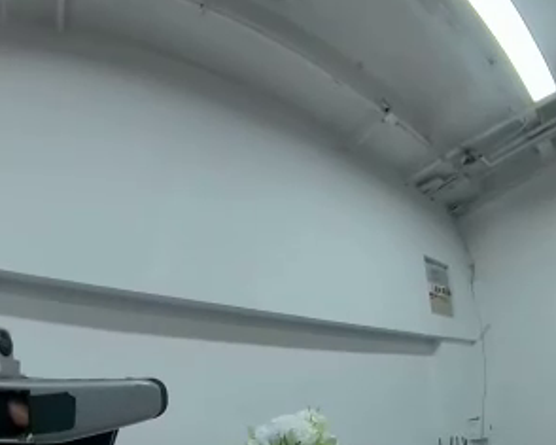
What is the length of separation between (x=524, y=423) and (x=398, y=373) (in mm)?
1418

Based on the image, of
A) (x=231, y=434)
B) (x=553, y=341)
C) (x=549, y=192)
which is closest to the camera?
(x=231, y=434)

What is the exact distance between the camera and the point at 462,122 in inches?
89.79

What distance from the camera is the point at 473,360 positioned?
207.4cm

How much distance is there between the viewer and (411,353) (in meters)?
1.887

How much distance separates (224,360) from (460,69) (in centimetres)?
255.3

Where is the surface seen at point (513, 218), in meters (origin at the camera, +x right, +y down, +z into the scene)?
(2.319, -0.189, 2.347)

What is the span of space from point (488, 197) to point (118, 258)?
10.675 ft

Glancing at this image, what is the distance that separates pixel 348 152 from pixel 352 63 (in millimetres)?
677

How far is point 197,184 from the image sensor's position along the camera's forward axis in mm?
1561

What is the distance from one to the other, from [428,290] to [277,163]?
60.45 inches

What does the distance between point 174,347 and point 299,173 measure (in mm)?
1294

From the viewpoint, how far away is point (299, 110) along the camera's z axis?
227.0cm

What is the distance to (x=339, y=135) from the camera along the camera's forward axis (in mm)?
2403

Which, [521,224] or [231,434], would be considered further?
[521,224]

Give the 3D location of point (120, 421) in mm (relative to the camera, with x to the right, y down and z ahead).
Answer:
(-85, 90, 117)

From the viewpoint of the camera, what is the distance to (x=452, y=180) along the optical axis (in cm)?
254.5

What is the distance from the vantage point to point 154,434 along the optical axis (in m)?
1.012

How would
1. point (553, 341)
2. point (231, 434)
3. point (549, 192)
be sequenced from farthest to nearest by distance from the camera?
point (549, 192), point (553, 341), point (231, 434)

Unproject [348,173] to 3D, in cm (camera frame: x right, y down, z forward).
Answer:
(53.1, -39.3, 223.7)

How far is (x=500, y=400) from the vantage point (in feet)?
5.770

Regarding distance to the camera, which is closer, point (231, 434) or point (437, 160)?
point (231, 434)

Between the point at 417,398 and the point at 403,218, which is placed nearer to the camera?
the point at 417,398
